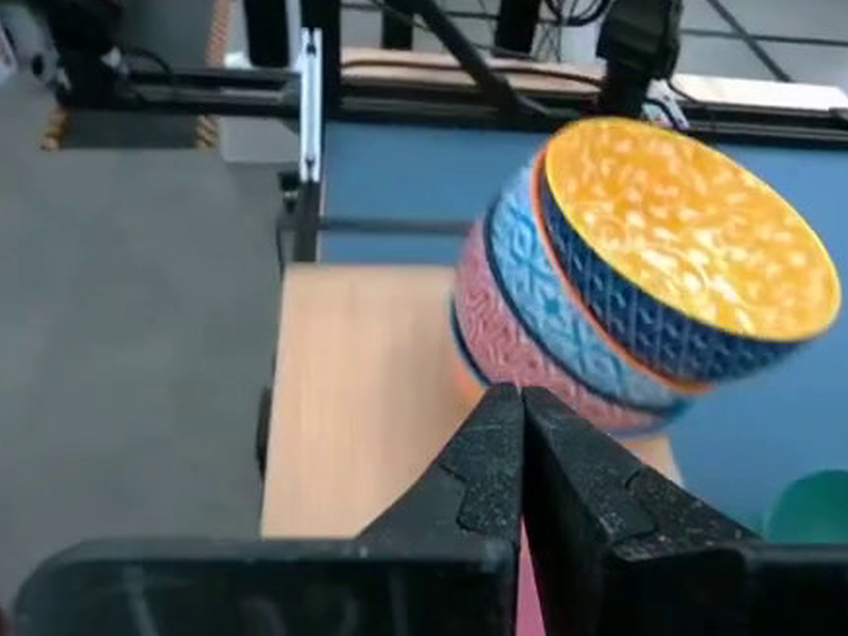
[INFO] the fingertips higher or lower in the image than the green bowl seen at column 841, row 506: Higher
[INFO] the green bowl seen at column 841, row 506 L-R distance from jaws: 24.7 cm right
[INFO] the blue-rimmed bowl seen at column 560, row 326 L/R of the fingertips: Right
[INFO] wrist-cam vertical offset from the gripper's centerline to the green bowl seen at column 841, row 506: 22.2 cm down
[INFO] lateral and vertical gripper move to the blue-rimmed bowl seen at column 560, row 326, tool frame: 2.3 cm right, 2.7 cm down
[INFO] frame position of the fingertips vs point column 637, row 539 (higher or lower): Higher
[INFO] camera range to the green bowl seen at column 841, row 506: 42.4 cm
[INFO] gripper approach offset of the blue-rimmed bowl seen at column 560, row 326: 10.1 cm
